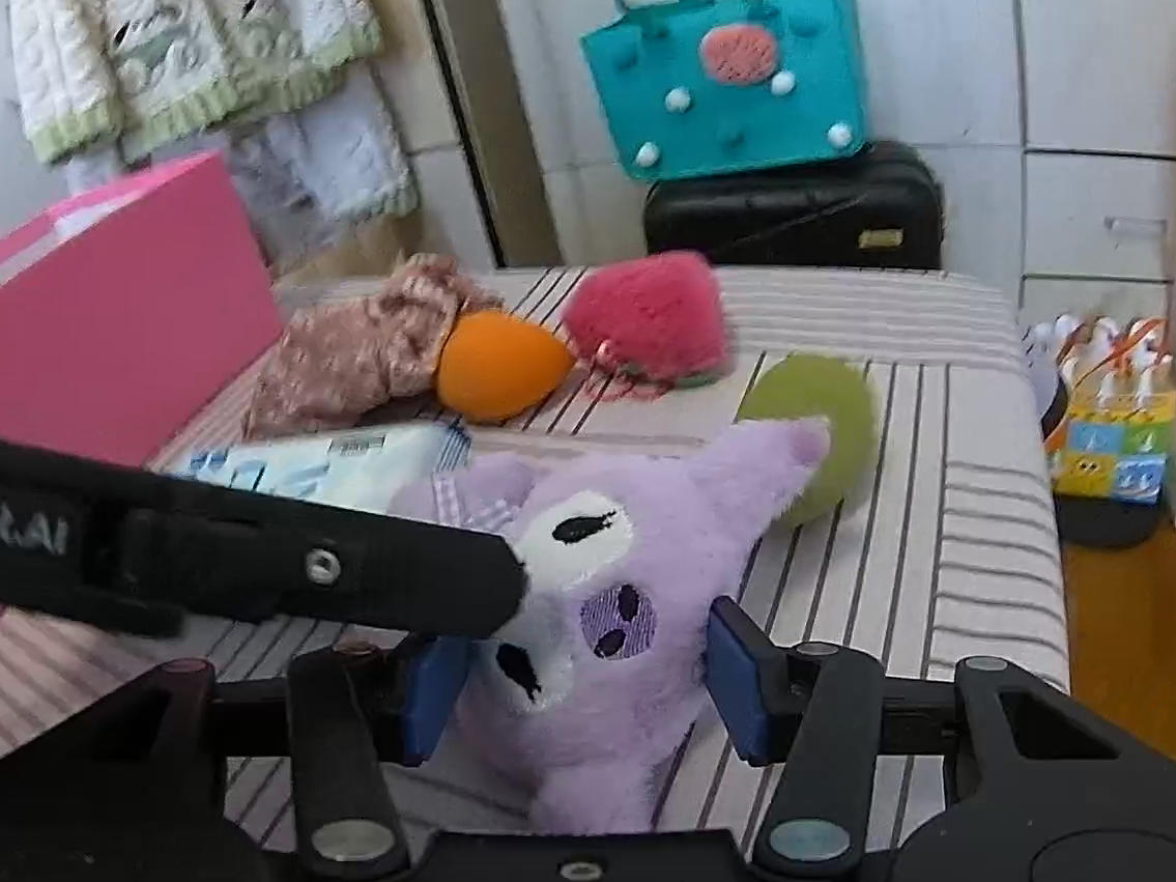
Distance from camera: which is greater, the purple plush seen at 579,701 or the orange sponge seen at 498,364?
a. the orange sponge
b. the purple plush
a
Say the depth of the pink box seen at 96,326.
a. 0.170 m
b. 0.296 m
b
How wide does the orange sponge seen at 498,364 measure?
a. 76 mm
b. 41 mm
b
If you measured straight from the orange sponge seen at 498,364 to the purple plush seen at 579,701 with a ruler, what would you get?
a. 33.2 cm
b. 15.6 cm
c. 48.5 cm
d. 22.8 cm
b
